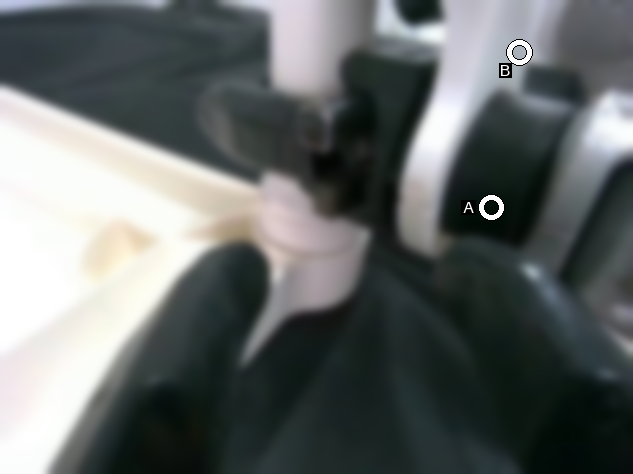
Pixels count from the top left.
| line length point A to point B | 4.5 cm |
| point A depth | 9.3 cm |
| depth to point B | 10.4 cm |
